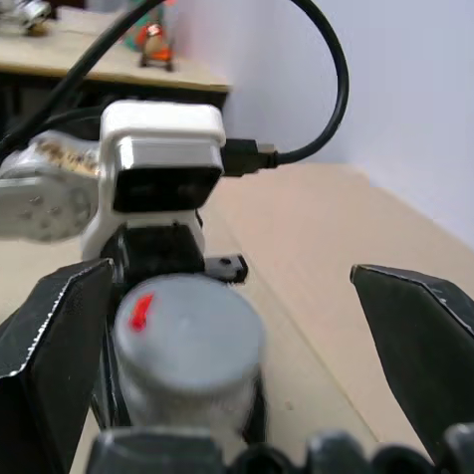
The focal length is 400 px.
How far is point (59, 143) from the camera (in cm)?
22.3
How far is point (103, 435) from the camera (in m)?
0.053
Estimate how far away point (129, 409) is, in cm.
11.7
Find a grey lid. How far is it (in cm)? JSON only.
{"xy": [197, 345], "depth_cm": 11.5}
